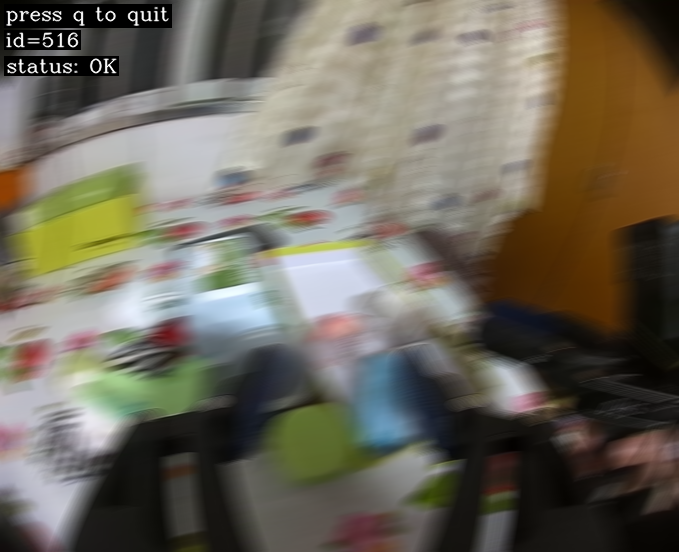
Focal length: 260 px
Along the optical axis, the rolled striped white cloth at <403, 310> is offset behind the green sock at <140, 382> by 11.0cm.
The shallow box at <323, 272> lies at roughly 37.2cm from the camera.
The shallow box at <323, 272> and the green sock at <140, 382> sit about 27.5cm from each other.
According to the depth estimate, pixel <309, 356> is 19.2cm from the camera.
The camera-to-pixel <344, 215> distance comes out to 51.9cm.
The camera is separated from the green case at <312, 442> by 13.8cm.
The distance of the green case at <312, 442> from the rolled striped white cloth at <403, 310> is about 17.1cm.
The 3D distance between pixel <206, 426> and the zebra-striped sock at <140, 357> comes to 18.3cm.
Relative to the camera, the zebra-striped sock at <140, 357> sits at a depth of 18.0cm.
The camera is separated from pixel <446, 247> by 68.6cm.
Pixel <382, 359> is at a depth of 22.7cm.
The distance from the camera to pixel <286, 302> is 26.7cm.
